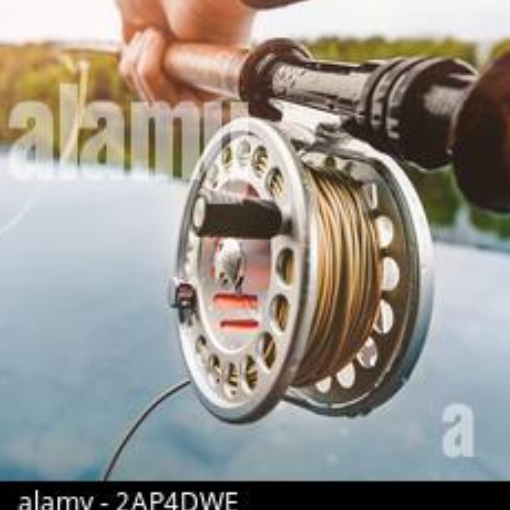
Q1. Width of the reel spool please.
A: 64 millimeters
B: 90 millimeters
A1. B

